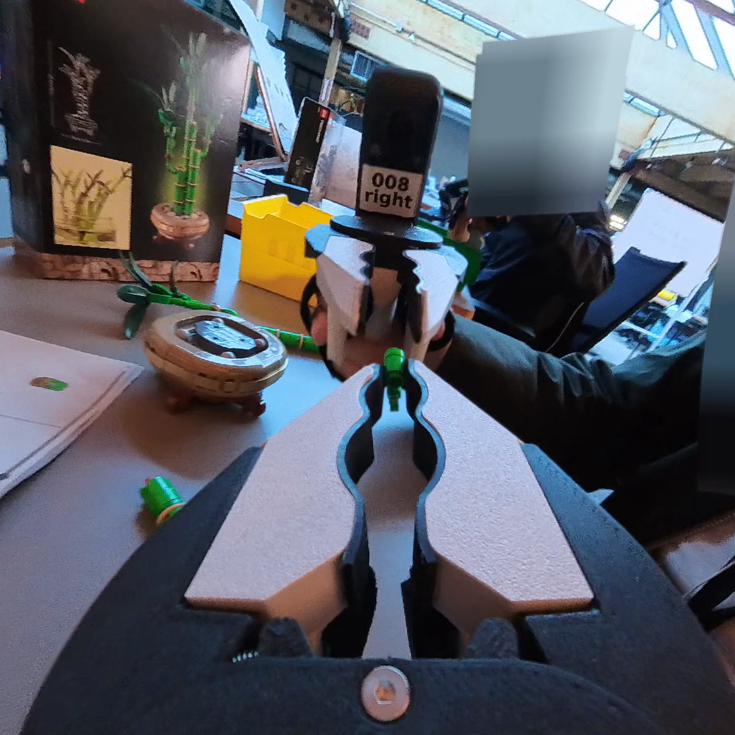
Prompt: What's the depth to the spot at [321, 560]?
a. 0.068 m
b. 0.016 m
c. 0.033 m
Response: a

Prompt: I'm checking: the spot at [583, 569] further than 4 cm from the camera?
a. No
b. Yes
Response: b

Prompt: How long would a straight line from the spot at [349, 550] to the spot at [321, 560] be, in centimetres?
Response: 0.5 cm.

